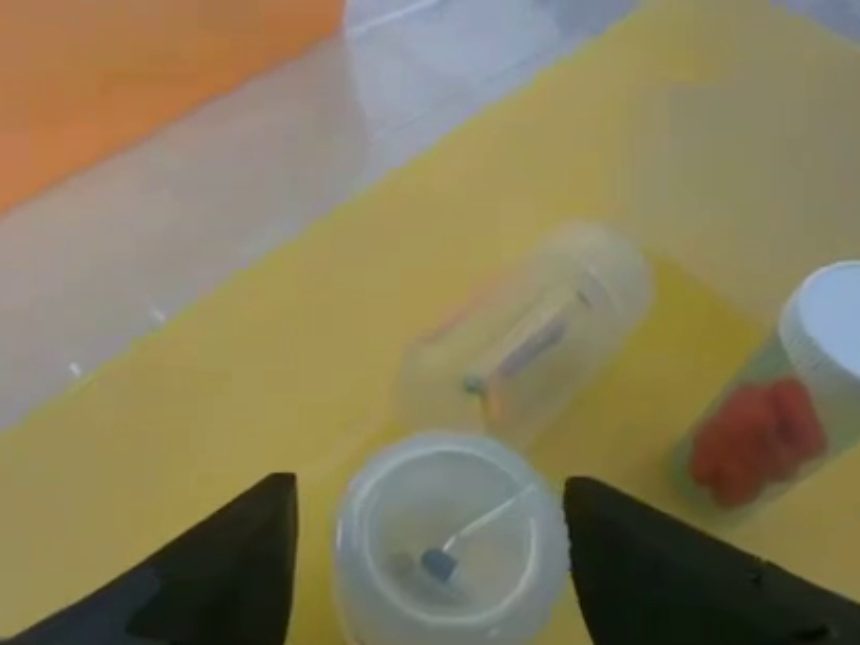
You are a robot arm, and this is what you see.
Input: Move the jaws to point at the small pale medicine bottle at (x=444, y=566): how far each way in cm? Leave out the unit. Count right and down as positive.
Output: (0.1, 0.8)
